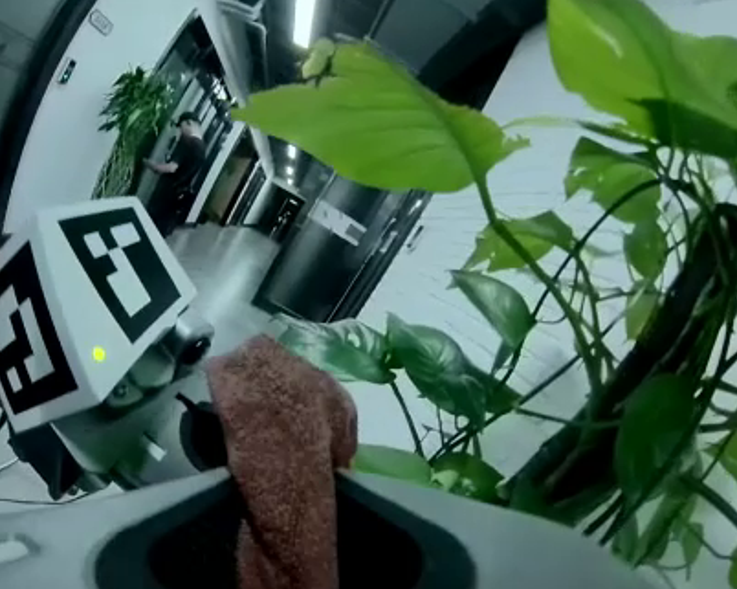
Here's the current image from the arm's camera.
I need to know: is the spot at pixel x=200, y=85 nearer the camera than the cloth at x=275, y=481 is?
Answer: no
I need to know: is the spot at pixel x=165, y=221 nearer the camera than the spot at pixel x=305, y=303 is?
Answer: yes
I need to know: is the spot at pixel x=365, y=210 nearer the camera than the spot at pixel x=382, y=514 is?
Answer: no
I need to know: is the spot at pixel x=395, y=309 nearer the camera than the spot at pixel x=54, y=406 is?
Answer: no
How distant is the cloth at x=275, y=481 from the spot at pixel x=382, y=514? Tell me briefly.
Answer: 0.03 m or so.
Estimate how far the spot at pixel x=200, y=85 lies from the spot at pixel x=54, y=406 in the physical scene. Tell me briefly.
Answer: About 4.26 m, straight-line.
